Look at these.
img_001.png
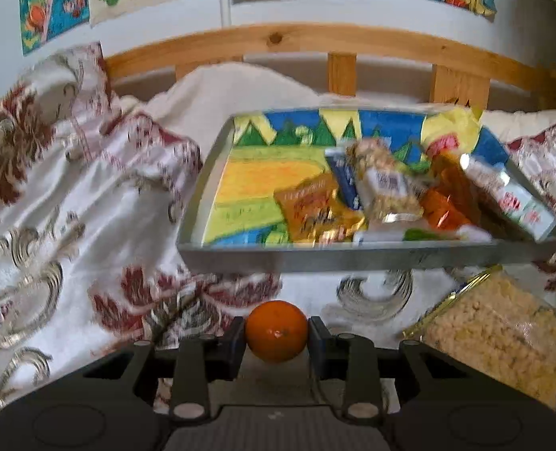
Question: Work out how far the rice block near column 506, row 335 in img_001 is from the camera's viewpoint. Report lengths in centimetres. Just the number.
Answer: 11.6

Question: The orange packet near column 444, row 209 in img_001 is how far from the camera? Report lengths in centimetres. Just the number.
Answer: 21.5

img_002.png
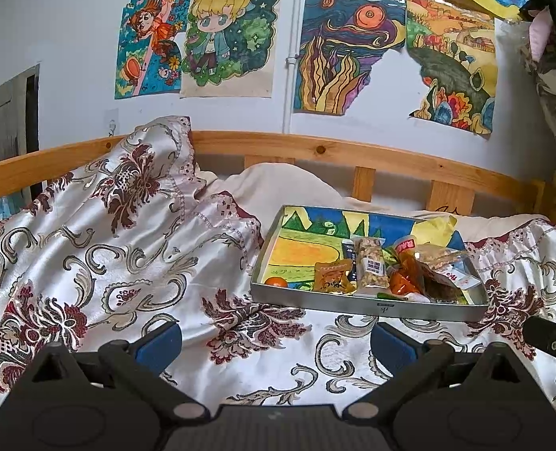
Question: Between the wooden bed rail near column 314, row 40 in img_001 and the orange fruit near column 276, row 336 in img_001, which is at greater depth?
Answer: wooden bed rail

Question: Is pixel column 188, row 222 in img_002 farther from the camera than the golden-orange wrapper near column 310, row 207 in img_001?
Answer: Yes.

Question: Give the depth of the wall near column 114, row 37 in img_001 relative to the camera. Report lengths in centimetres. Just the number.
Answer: 45.2

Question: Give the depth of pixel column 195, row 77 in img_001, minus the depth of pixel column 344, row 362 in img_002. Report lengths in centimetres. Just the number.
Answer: 9.6

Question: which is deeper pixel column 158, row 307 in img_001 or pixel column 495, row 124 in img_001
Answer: pixel column 495, row 124 in img_001

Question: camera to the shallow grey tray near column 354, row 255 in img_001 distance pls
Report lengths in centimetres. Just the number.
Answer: 20.6

